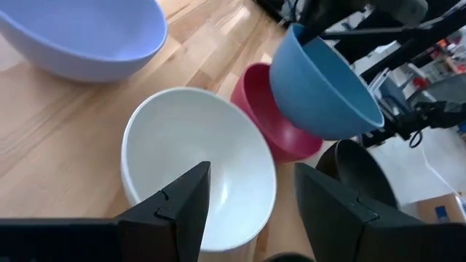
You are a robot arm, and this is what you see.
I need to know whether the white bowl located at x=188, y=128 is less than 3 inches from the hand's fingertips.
no
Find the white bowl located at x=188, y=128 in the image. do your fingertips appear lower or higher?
lower
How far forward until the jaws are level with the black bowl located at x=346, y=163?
273 millimetres
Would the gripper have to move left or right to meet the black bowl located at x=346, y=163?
right
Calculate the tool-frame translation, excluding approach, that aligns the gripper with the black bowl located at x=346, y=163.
186 millimetres to the right / 135 millimetres down
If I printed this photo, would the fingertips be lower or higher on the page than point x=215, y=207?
higher
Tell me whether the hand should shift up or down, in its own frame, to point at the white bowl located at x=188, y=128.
down
